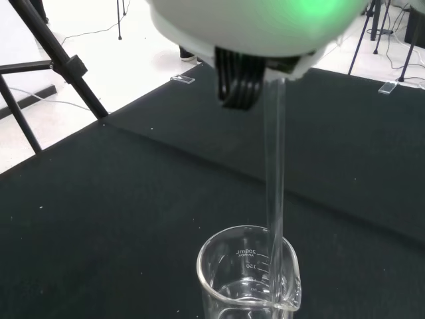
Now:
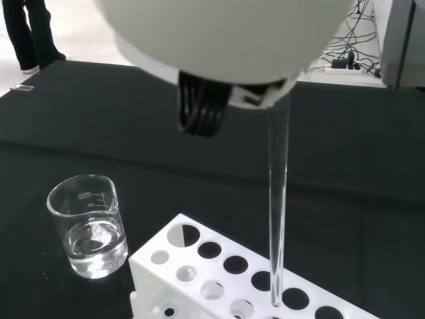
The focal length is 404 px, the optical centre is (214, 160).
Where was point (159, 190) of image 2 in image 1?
[339, 251]
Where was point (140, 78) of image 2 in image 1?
[317, 83]
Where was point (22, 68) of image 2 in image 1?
[181, 56]
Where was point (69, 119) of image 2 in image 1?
[228, 125]
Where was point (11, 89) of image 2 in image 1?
[171, 79]
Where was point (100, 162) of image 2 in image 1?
[260, 189]
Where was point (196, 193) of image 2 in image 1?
[398, 271]
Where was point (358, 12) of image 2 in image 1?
out of view
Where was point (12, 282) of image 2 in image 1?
out of view
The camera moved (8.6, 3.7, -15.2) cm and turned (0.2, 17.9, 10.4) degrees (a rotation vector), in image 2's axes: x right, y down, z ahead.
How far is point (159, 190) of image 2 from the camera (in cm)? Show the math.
Match in image 1: (339, 251)
Lens distortion: small
With the camera's turn undone = (339, 251) rotated by (-0.2, -17.9, -10.4) degrees = (223, 236)
Parallax in x = 223 - 159 = 64 px
Pixels from centre = 223 - 214 = 9 px
Depth = (focal length * move right - pixels from centre * move ahead) / parallax = (404 * 8.6 - 9 * (-15.2)) / 64 = (3474.4 - (-136.8)) / 64 = 3611.2 / 64 = 56.4 cm
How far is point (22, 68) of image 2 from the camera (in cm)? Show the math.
Match in image 1: (181, 56)
Lens distortion: small
With the camera's turn undone = (181, 56) rotated by (-0.2, -17.9, -10.4) degrees = (26, 69)
Parallax in x = 26 - 22 = 4 px, too small to triangulate
Estimated depth: about 272.6 cm
